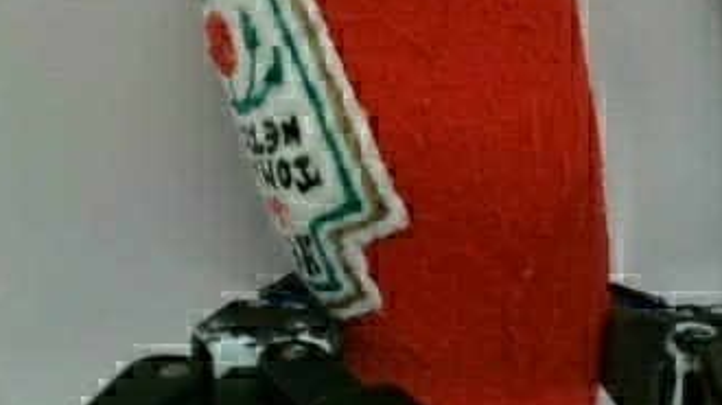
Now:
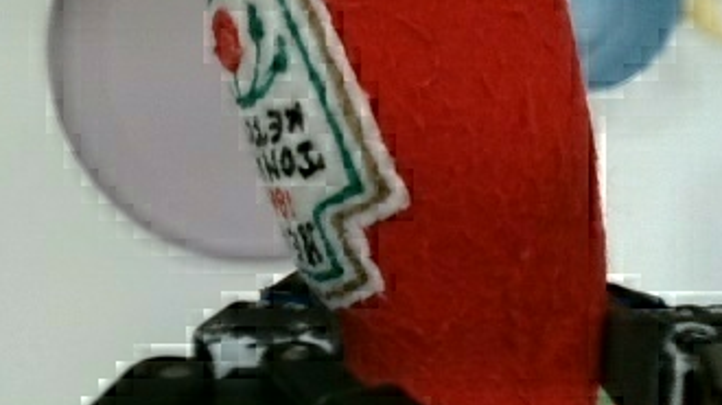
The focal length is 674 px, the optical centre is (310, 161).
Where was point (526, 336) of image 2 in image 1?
moved
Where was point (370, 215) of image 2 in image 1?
moved
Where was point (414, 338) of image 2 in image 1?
moved
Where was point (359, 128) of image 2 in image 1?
moved
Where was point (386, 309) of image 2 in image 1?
moved
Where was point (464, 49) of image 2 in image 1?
moved
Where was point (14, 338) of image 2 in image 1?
out of view
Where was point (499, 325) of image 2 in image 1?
moved
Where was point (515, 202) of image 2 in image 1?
moved
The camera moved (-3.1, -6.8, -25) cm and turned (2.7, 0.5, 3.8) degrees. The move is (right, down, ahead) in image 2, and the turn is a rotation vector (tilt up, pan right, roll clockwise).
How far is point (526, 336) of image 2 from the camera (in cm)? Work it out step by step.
In image 1: it moved, so can't triangulate
Depth ≈ 13.7 cm
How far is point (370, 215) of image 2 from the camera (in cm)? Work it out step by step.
In image 1: it moved, so can't triangulate
Depth ≈ 13.0 cm
